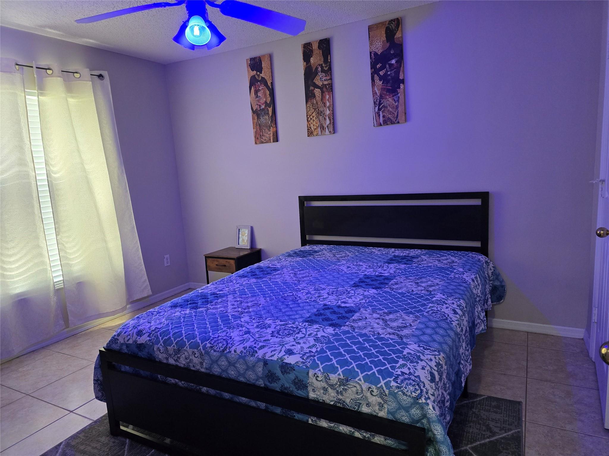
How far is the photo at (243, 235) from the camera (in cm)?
410.3
